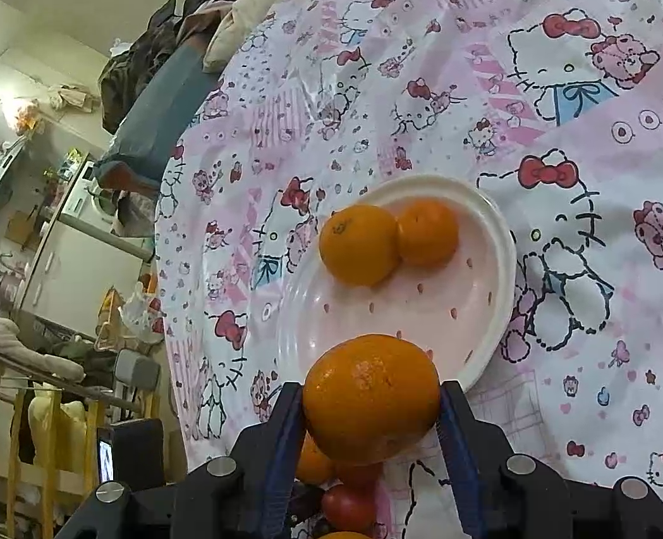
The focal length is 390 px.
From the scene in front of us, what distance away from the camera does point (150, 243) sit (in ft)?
8.946

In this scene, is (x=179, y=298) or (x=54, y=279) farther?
(x=54, y=279)

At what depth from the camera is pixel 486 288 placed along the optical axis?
0.226 metres

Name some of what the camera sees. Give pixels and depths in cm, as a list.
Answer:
- pink strawberry-print plate (438,310): 25.4 cm

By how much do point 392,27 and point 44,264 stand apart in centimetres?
254.6

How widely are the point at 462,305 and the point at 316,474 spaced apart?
149 mm

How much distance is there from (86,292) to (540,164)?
2647 millimetres

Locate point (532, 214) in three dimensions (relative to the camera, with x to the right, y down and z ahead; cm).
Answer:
(12.0, -3.5, 21.2)

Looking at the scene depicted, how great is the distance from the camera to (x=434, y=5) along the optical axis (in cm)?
35.9

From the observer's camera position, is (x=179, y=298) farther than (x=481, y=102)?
Yes

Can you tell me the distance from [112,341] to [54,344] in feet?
1.578

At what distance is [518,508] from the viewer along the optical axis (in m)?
0.060

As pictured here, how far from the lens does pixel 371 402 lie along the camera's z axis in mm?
100

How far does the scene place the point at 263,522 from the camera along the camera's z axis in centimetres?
6.4

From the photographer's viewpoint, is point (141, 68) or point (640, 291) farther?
point (141, 68)

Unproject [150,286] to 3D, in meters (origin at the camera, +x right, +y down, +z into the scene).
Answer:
(-1.182, 0.097, 2.345)

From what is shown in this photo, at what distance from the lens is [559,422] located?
15.2 cm

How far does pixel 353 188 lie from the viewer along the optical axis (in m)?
0.351
